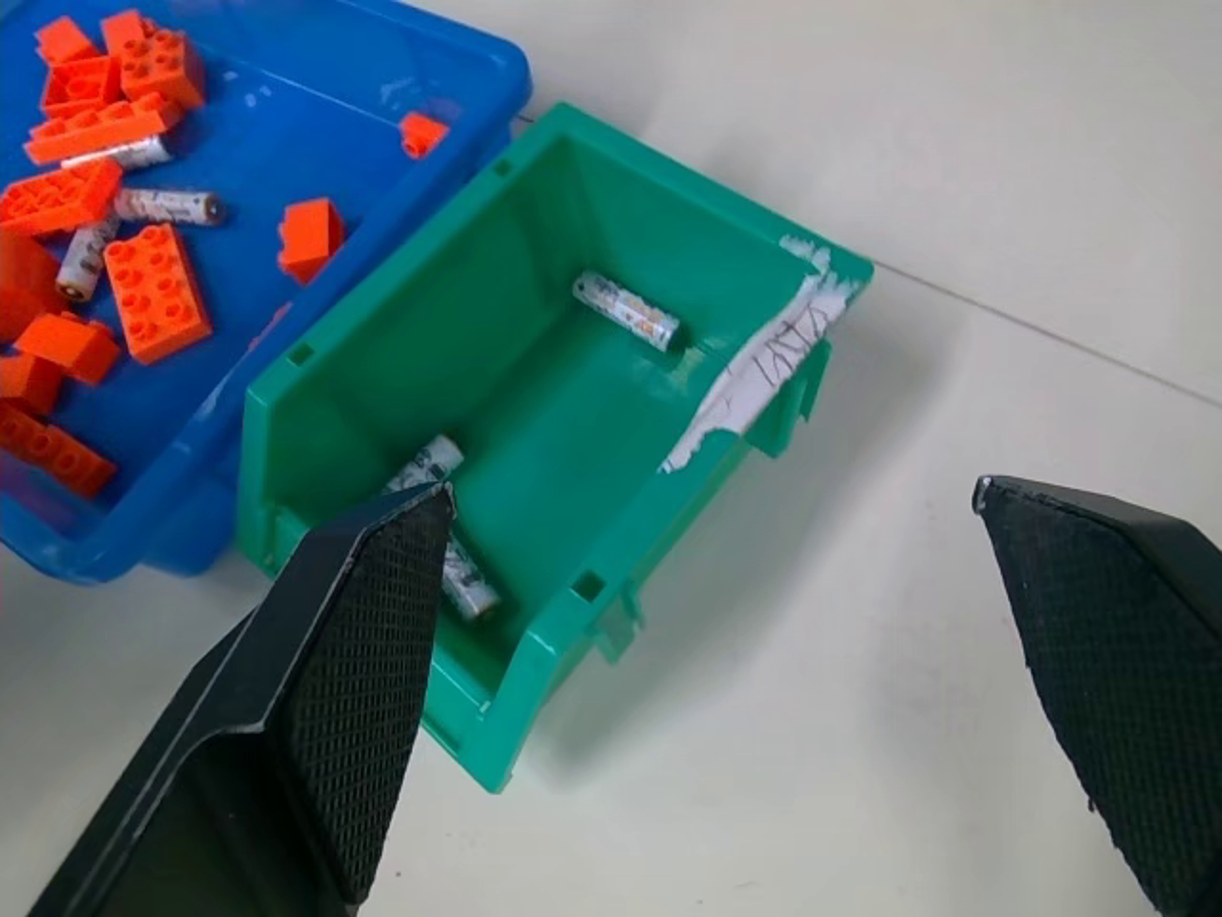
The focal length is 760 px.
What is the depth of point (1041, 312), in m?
0.298
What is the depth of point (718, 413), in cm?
20.8
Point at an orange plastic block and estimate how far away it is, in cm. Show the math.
Position in the image: (163, 316)
Endpoints: (118, 305), (194, 279)
Span in the image = √((194 - 118)² + (305 - 279)²) = 80 px
Actual span ≈ 3.1 cm
Depth = focal length × actual span / span in the image = 760 × 3.1 / 80 = 29.4 cm
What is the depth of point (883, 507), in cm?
26.7
